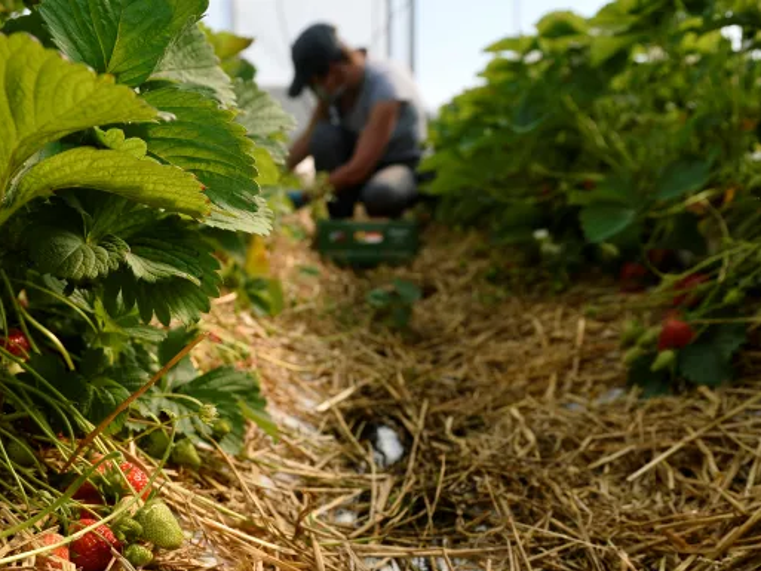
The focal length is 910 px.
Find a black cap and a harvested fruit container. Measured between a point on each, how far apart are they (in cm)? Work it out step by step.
Black cap: at (313, 55), depth ~ 344.9 cm
Harvested fruit container: at (367, 242), depth ~ 283.8 cm
Difference across the image ~ 81.7 cm
Depth difference = 344.9 - 283.8 = 61.1 cm
Total distance = sqrt(difference across the image**2 + depth difference**2) = sqrt(81.7**2 + 61.1**2) = 102.0 cm
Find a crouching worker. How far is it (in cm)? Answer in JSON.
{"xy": [358, 125], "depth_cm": 361.5}
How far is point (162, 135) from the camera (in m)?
1.004
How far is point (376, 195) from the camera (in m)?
3.325
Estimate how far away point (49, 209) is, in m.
0.994
